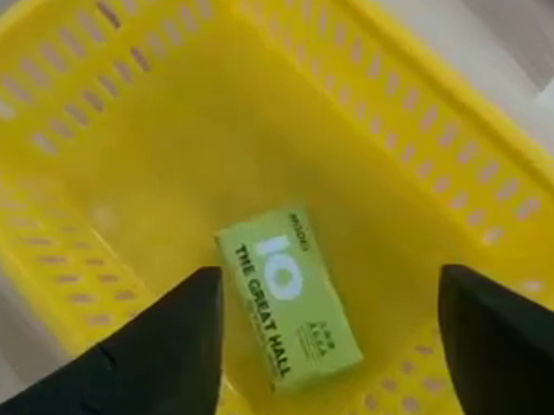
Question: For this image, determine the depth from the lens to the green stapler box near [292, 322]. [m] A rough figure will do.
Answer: 0.17m.

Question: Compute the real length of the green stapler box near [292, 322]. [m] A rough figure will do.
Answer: 0.05m.

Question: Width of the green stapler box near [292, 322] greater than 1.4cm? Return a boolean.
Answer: True

